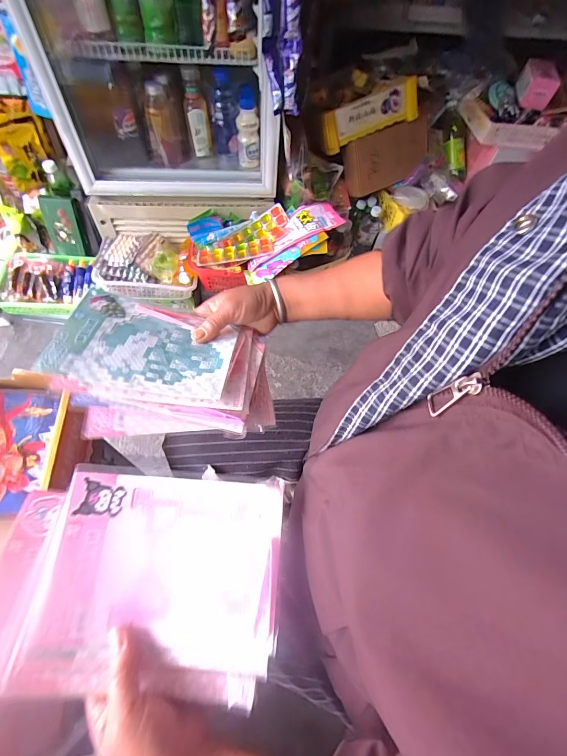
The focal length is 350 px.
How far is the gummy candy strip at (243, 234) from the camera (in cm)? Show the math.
Edges: (196, 259), (288, 219)
True size ~ 28.7 cm
Size in pixels = sqrt((288 - 196)**2 + (259 - 219)**2) = 100 px
Depth = focal length * true size / size in pixels = 350 * 28.7 / 100 = 100.5 cm
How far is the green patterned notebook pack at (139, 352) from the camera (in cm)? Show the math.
Edges: (37, 360), (274, 424)
True size ~ 26.6 cm
Size in pixels = sqrt((274 - 37)**2 + (424 - 360)**2) = 245 px
Depth = focal length * true size / size in pixels = 350 * 26.6 / 245 = 38.0 cm
